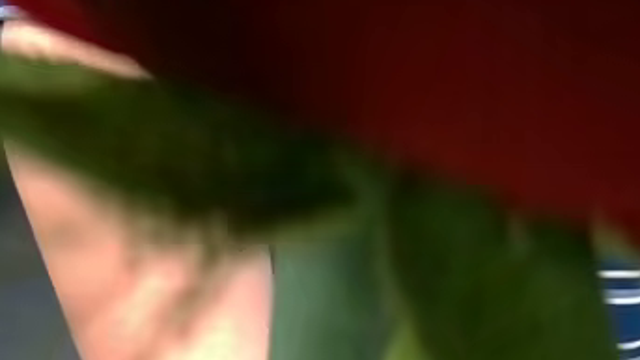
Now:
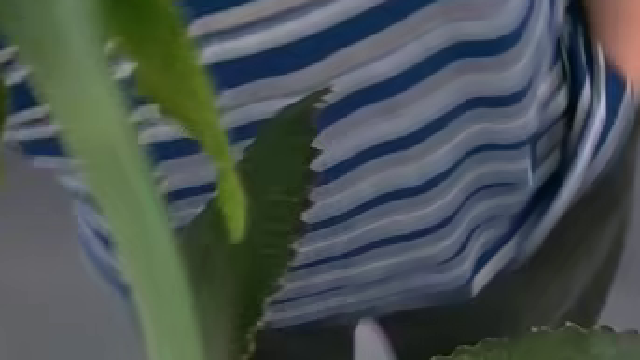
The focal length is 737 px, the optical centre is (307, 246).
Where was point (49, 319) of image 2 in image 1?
out of view
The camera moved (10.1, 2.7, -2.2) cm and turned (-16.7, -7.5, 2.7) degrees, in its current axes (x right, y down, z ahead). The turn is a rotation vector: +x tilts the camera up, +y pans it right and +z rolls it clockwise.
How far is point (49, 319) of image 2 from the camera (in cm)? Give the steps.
In image 1: out of view, so can't triangulate
Depth by eye ≈ 156.1 cm
